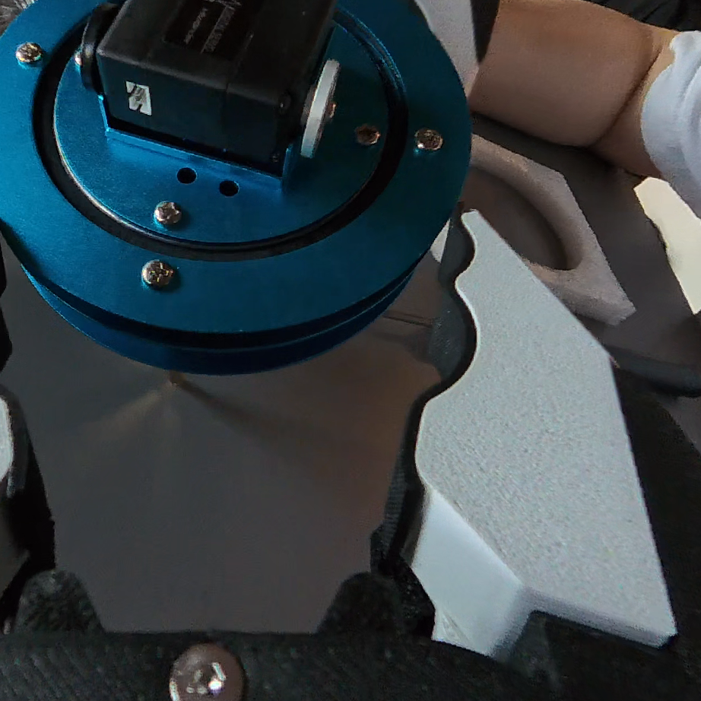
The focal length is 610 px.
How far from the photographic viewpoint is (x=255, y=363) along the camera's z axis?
5.21 inches

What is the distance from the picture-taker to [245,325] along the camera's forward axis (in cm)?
11.6

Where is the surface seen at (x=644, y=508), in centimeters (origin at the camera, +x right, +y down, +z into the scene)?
(3.0, 1.6, 7.9)

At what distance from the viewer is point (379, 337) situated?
0.836ft

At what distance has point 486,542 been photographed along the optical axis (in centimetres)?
7.2

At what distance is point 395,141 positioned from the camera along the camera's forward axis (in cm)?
14.5

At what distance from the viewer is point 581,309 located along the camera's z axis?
13.66 inches

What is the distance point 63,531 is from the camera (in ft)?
0.49

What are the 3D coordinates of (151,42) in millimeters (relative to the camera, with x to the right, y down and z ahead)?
(-40, -62, 109)

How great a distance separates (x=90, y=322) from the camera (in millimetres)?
120

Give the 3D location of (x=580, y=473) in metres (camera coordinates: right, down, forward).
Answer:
(0.025, 0.013, 0.081)

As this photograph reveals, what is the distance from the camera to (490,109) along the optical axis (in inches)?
17.09
